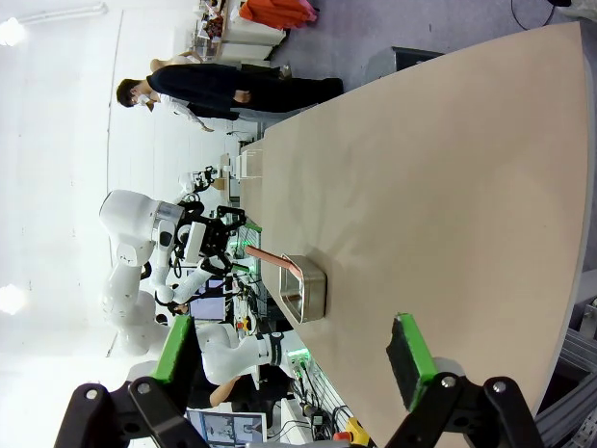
Does the bare table @ (x=424, y=168) lie beyond 300 millimeters of the camera? Yes
Looking at this photo, is the point at (x=360, y=418) or the steel pan @ (x=304, y=288) farther from where the picture was taken? steel pan @ (x=304, y=288)
Determine whether the point at (x=327, y=13) or the point at (x=308, y=408) is closer to the camera. point at (x=308, y=408)
Tell me the distance from the camera to the point at (x=347, y=176). I need it in mm. Number only. 631
